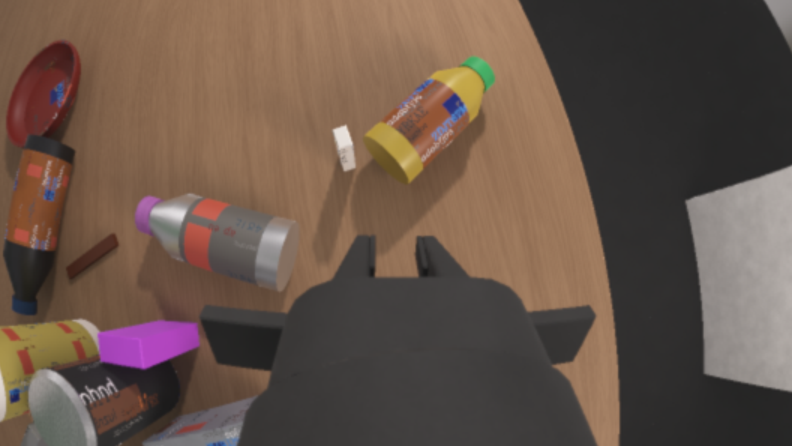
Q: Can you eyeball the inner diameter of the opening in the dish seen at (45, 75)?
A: approximately 13cm
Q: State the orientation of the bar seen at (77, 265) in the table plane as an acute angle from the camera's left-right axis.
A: approximately 31°
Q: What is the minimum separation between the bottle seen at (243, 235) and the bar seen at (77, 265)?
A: approximately 5cm
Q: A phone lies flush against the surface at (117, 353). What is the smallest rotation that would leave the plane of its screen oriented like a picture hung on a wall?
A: approximately 90°
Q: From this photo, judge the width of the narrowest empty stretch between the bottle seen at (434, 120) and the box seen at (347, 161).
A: approximately 1cm
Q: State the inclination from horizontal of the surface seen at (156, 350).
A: approximately 90°
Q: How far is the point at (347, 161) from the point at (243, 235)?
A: approximately 9cm
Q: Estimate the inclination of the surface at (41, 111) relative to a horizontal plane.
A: approximately 0°
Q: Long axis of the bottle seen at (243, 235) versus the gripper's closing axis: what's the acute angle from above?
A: approximately 11°
